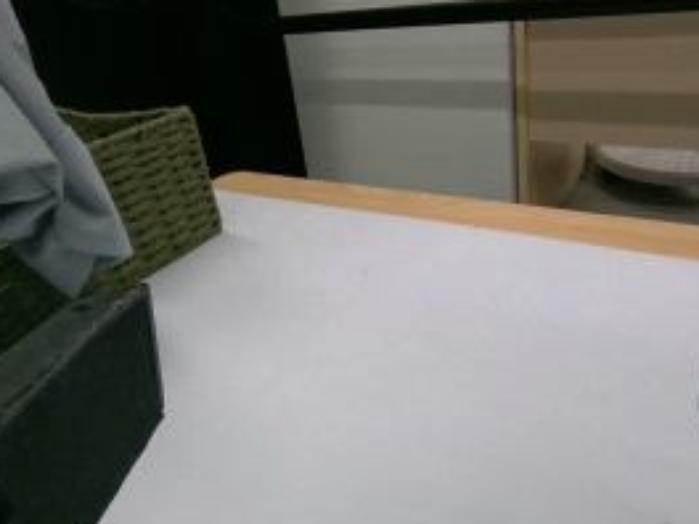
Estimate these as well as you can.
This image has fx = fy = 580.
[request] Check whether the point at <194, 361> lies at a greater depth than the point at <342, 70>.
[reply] nope
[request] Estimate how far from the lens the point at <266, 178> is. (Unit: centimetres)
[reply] The distance between the lens and the point at <266, 178> is 72.6 cm.
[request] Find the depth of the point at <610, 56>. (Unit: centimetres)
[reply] Along the camera's viewing axis, the point at <610, 56> is 132.2 cm out.
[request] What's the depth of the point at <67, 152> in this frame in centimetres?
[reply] Measured from the camera, the point at <67, 152> is 33.8 cm away.
